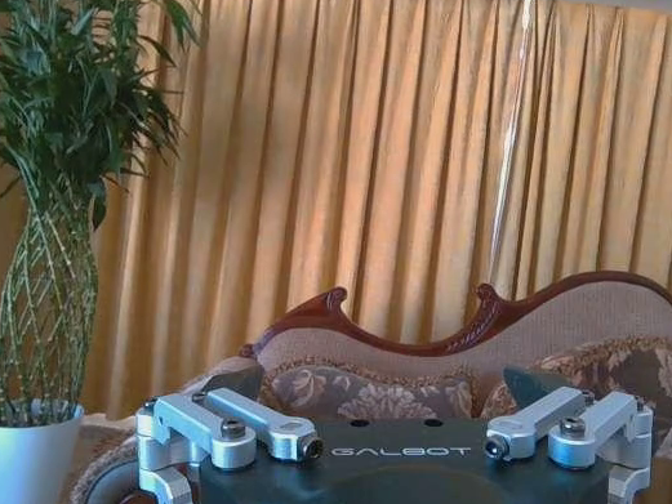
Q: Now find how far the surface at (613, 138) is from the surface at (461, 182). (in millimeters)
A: 802 mm
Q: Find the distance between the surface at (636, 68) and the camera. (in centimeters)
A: 244.0 cm
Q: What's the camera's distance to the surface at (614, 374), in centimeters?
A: 161.8 cm
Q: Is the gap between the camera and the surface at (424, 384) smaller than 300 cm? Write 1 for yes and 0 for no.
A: 1
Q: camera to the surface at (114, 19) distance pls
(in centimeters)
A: 183.5 cm
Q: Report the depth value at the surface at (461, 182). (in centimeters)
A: 244.0 cm
